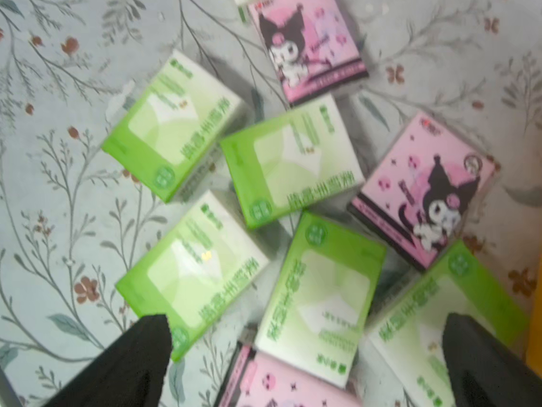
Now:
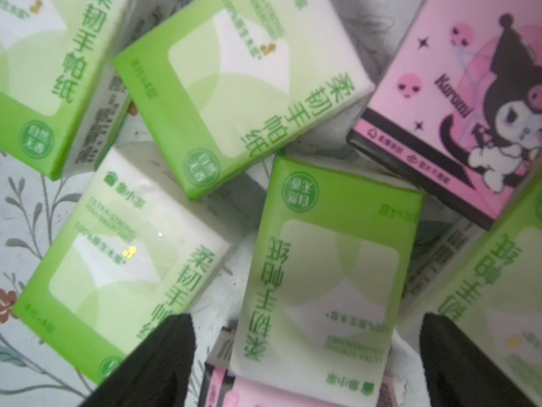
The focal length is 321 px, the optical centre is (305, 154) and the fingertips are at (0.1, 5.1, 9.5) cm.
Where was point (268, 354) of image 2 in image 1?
[282, 337]
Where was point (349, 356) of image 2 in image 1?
[333, 344]
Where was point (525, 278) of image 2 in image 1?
[441, 305]
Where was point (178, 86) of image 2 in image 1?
[256, 161]
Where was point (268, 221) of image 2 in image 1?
[294, 249]
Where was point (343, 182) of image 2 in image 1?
[342, 232]
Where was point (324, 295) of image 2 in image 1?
[322, 300]
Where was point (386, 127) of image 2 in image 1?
[369, 204]
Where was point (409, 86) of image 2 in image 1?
[384, 183]
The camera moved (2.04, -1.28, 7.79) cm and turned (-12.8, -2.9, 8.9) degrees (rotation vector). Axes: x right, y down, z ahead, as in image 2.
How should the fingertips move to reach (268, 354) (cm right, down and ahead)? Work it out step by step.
In image 1: (282, 337)
Lens distortion: small
Without the rotation = (282, 337) rotated by (12.8, 2.9, -8.9) degrees = (320, 252)
Shift in y = 252 - 354 = -102 px
Pixels from centre = 252 - 154 = 98 px
Depth = (focal length * move down - pixels from centre * move ahead) / shift = (321 * (-1.28) - 98 * 7.79) / (-102) = (-410.88 - 763.42) / (-102) = -1174.3 / (-102) = 11.5 cm
Right of the camera: about -1.3 cm
Down from the camera: about 6.7 cm
Offset = (right, down, depth) - fingertips = (-1.3, 6.7, 11.5) - (0.1, 5.1, 9.5) = (-1.4, 1.6, 2.0) cm
If I closed now, would that point be between the fingertips? no
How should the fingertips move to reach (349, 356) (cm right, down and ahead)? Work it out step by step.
In image 1: (333, 344)
Lens distortion: small
Without the rotation = (333, 344) rotated by (12.8, 2.9, -8.9) degrees = (367, 251)
Shift in y = 251 - 356 = -105 px
Pixels from centre = 251 - 154 = 97 px
Depth = (focal length * move down - pixels from centre * move ahead) / shift = (321 * (-1.28) - 97 * 7.79) / (-105) = (-410.88 - 755.63) / (-105) = -1166.51 / (-105) = 11.1 cm
Right of the camera: about 1.5 cm
Down from the camera: about 6.5 cm
Offset = (right, down, depth) - fingertips = (1.5, 6.5, 11.1) - (0.1, 5.1, 9.5) = (1.4, 1.4, 1.6) cm
If I closed now, would that point be between the fingertips? no
